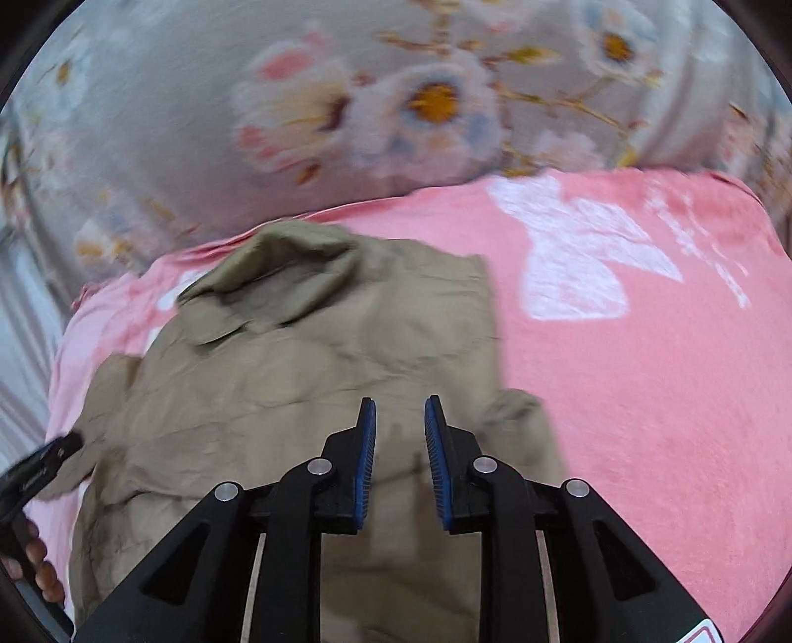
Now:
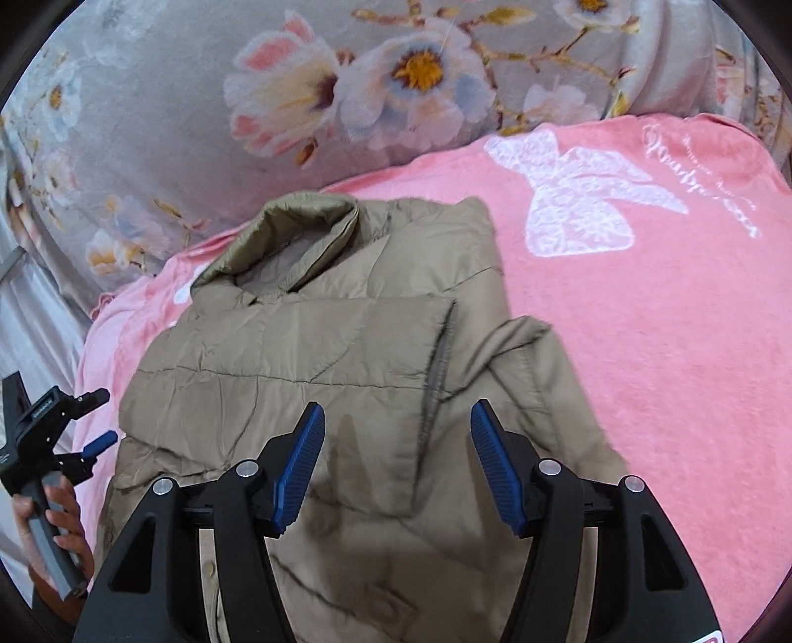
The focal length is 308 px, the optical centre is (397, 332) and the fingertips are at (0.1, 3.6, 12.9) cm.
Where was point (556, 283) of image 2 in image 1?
[548, 349]
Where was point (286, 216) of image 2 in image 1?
[284, 242]
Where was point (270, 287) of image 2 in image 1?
[260, 312]
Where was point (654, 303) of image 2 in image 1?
[638, 376]
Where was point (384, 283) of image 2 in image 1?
[382, 334]
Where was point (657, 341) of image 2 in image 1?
[637, 414]
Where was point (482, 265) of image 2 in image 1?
[483, 335]
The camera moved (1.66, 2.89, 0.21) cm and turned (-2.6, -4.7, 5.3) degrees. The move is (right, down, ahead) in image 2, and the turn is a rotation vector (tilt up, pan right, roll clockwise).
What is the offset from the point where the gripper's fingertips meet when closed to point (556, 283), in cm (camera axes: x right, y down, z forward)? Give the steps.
Same point in image 1: (548, 349)
Lens distortion: too large to triangulate
Depth by eye ~ 21.2 cm
Right of the camera ~ 12.2 cm
Down from the camera ~ -3.8 cm
From the fingertips = (right, down, depth) - fingertips = (12.2, -3.8, 21.2) - (0.1, 3.6, 12.9) = (12.1, -7.4, 8.3) cm
Between the fingers? no
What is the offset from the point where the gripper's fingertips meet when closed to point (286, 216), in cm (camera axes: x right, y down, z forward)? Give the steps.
Same point in image 1: (284, 242)
Lens distortion: too large to triangulate
Depth by eye ~ 30.3 cm
Right of the camera ~ -12.1 cm
Down from the camera ~ -12.6 cm
From the fingertips = (right, down, depth) - fingertips = (-12.1, -12.6, 30.3) - (0.1, 3.6, 12.9) = (-12.2, -16.2, 17.4) cm
Between the fingers? no
